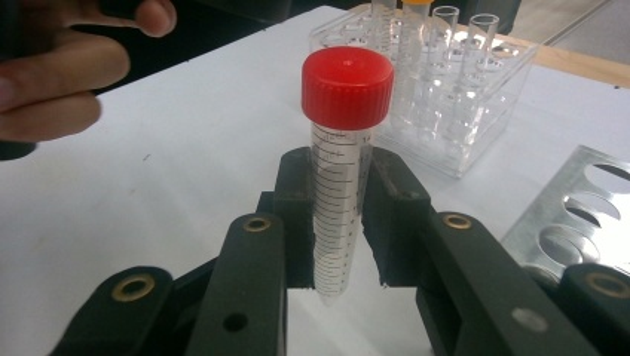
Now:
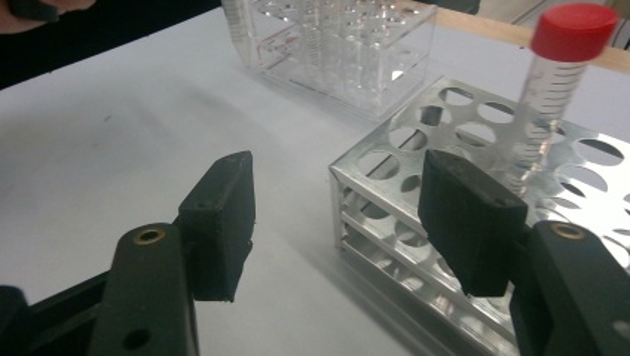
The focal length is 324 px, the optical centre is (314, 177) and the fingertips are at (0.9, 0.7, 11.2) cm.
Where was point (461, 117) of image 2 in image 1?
out of view
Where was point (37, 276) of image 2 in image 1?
out of view
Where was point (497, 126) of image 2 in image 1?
out of view
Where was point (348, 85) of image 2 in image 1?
[422, 131]
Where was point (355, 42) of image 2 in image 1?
[442, 87]
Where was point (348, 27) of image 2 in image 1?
[433, 69]
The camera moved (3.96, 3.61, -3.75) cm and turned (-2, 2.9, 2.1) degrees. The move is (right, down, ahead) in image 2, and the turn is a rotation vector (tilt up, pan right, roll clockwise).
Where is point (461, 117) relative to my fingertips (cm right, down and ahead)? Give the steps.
Match in image 1: out of view, so can't triangulate
Estimated depth ≈ 16.7 cm
Right of the camera = (x − centre x) × depth / focal length = (461 − 314) × 16.7 / 324 = 7.6 cm
Down from the camera = (y − centre y) × depth / focal length = (117 − 177) × 16.7 / 324 = -3.1 cm
From the fingertips = (right, down, depth) − fingertips = (7.6, -3.1, 16.7) − (0.9, 0.7, 11.2) = (6.7, -3.8, 5.5) cm
Would closing now pinch that exact spot? no
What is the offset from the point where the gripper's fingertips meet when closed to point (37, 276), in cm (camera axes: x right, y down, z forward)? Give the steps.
Match in image 1: out of view, so can't triangulate
Estimated depth ≈ 20.6 cm
Right of the camera ≈ -17.8 cm
Down from the camera ≈ 6.4 cm
From the fingertips = (right, down, depth) − fingertips = (-17.8, 6.4, 20.6) − (0.9, 0.7, 11.2) = (-18.7, 5.7, 9.4) cm
Would closing now pinch that exact spot? no
